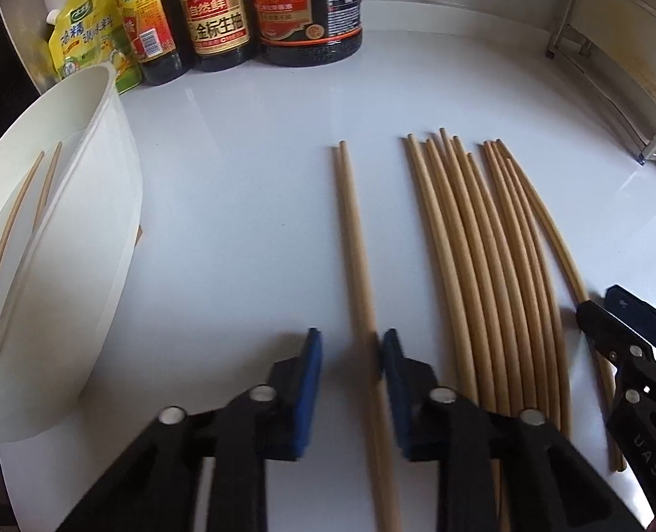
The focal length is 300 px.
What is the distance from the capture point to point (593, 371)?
109 mm

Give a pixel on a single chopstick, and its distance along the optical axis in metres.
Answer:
(353,228), 0.153 metres

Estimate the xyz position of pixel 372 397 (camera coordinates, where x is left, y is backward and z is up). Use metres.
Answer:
(-0.018, -0.119, -0.056)

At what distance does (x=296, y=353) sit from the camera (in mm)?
129

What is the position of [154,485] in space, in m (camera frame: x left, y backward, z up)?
(0.038, -0.043, -0.046)

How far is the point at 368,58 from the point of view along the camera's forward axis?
0.235 metres

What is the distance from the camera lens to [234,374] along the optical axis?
0.126 metres

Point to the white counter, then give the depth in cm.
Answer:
(254, 179), 17.3 cm

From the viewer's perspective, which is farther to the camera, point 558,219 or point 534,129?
point 534,129

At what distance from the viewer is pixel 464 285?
13.4 cm

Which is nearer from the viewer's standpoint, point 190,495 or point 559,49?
point 190,495

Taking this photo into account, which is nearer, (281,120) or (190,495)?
(190,495)

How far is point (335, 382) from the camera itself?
0.123 meters

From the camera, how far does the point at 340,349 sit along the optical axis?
129 millimetres

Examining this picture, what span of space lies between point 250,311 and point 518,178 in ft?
0.584

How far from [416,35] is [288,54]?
165 millimetres

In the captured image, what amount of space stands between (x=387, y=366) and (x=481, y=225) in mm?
95

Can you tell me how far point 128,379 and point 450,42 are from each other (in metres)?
0.422

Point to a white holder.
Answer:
(92,252)

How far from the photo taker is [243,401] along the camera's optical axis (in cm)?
7.6
